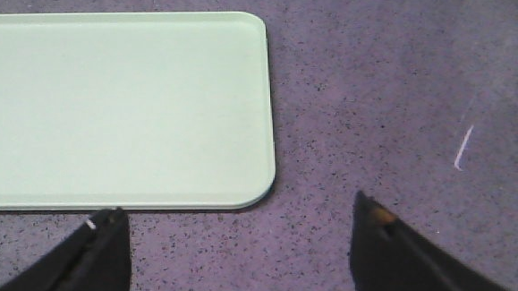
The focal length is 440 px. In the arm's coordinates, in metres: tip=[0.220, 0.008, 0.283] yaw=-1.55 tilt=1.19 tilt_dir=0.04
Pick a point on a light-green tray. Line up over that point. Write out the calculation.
Light-green tray: at (77, 111)
Where the gripper would land: below the image
Error right in the image ≈ -0.151 m
Error up in the image ≈ 0.237 m
Image right, in the arm's axes = (cos(yaw), sin(yaw)) = (cos(-1.55), sin(-1.55)) = (0.021, -1.000)
Image up, in the arm's axes = (-sin(yaw), cos(yaw)) = (1.000, 0.021)
Move = error right × image right + error up × image up = -0.151 × (0.021, -1.000) + 0.237 × (1.000, 0.021) = (0.234, 0.156) m
Target = tip + move = (0.220, 0.008) + (0.234, 0.156) = (0.454, 0.164) m
Length of the move = √(0.234² + 0.156²) = 0.281 m
Already lined up (within 0.02 m)? 0.281 ≥ 0.02, so no
